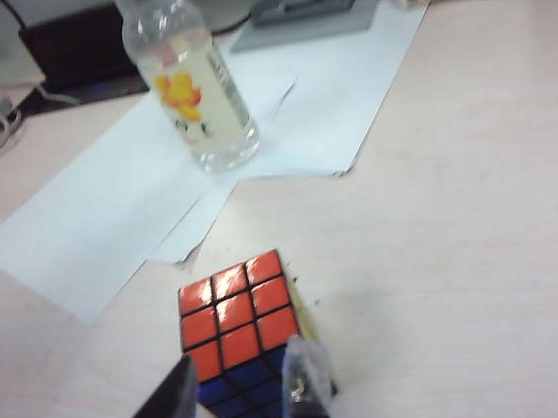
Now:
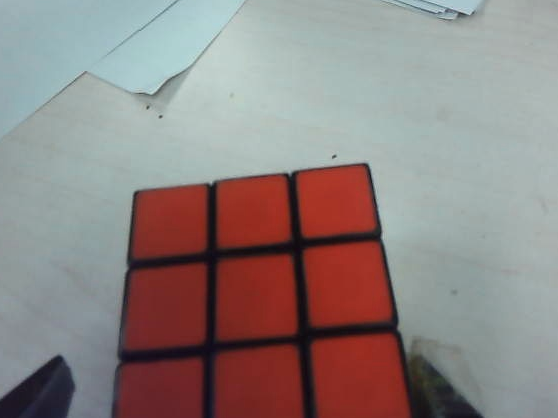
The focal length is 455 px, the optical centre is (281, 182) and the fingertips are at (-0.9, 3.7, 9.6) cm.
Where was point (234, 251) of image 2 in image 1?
[223, 298]
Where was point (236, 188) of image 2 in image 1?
[221, 275]
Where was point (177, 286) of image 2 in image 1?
[201, 318]
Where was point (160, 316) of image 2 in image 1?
[196, 331]
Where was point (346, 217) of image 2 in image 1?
[267, 271]
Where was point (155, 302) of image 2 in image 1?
[193, 326]
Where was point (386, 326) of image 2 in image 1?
[287, 304]
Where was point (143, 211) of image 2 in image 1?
[182, 295]
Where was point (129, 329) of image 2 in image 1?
[185, 339]
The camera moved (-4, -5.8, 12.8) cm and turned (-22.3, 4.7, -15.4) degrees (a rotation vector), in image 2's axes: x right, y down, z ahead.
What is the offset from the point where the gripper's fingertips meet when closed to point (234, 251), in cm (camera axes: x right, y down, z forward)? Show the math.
Same point in image 1: (223, 298)
Lens distortion: small
With the camera's turn undone = (223, 298) rotated by (22.3, -4.7, 15.4) degrees = (181, 96)
Shift in y = 96 - 251 = -155 px
Pixels from centre = 96 - 182 = -86 px
Depth = (focal length * move down - pixels from centre * move ahead) / shift = (455 * (-5.8) - (-86) * 12.8) / (-155) = (-2639 - (-1100.8)) / (-155) = -1538.2 / (-155) = 9.9 cm
Right of the camera = (x - centre x) * depth / focal length = (234 - 281) * 9.9 / 455 = -1.0 cm
Down from the camera = (y - centre y) * depth / focal length = (251 - 182) * 9.9 / 455 = 1.5 cm
From the fingertips = (right, down, depth) - fingertips = (-1.0, 1.5, 9.9) - (-0.9, 3.7, 9.6) = (-0.1, -2.2, 0.3) cm
Would closing now pinch that exact spot? maybe
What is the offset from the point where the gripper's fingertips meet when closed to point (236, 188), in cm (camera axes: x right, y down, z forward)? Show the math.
Same point in image 1: (221, 275)
Lens distortion: small
With the camera's turn undone = (221, 275) rotated by (22.3, -4.7, 15.4) degrees = (183, 73)
Shift in y = 73 - 188 = -115 px
Pixels from centre = 73 - 182 = -109 px
Depth = (focal length * move down - pixels from centre * move ahead) / shift = (455 * (-5.8) - (-109) * 12.8) / (-115) = (-2639 - (-1395.2)) / (-115) = -1243.8 / (-115) = 10.8 cm
Right of the camera = (x - centre x) * depth / focal length = (236 - 281) * 10.8 / 455 = -1.1 cm
Down from the camera = (y - centre y) * depth / focal length = (188 - 182) * 10.8 / 455 = 0.1 cm
From the fingertips = (right, down, depth) - fingertips = (-1.1, 0.1, 10.8) - (-0.9, 3.7, 9.6) = (-0.2, -3.6, 1.2) cm
Would closing now pinch that exact spot? no
